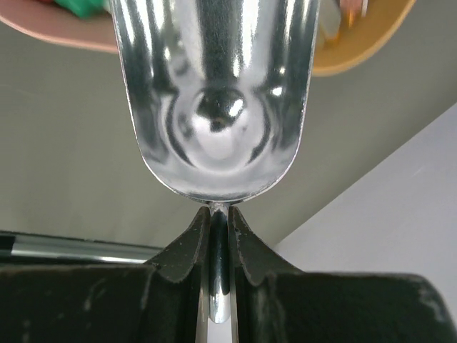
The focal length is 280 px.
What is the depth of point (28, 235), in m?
0.30
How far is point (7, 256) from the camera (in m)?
0.32
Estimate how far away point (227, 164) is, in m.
0.10
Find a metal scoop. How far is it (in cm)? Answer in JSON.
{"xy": [216, 71], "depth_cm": 8.9}
